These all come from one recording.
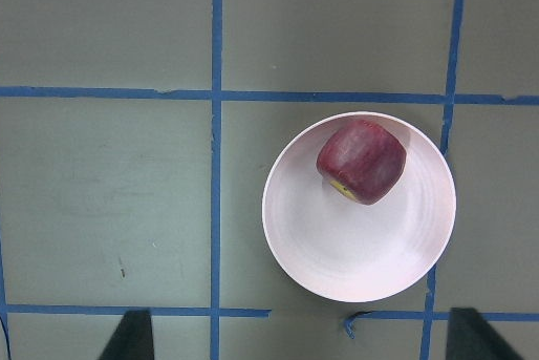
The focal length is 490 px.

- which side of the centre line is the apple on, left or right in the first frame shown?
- Right
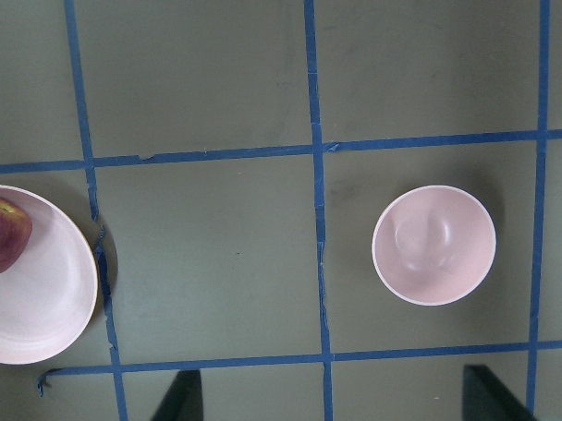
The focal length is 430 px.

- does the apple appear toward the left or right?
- Left
